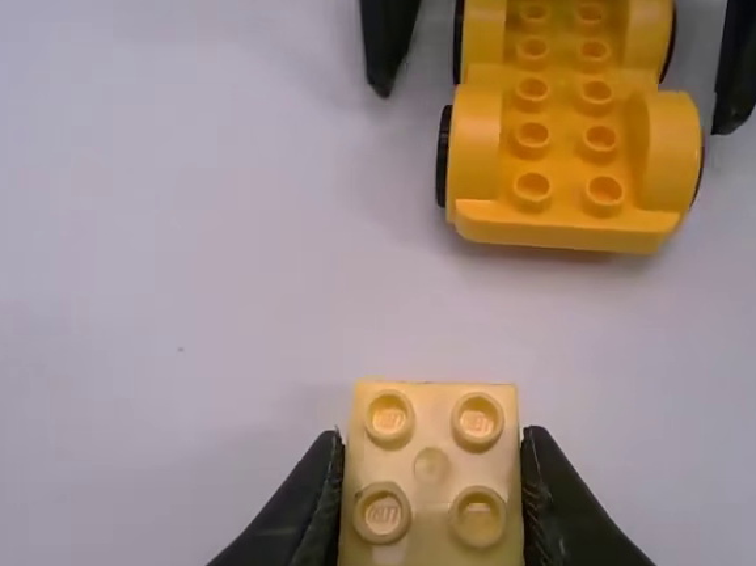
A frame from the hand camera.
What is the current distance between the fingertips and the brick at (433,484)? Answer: 9 millimeters.
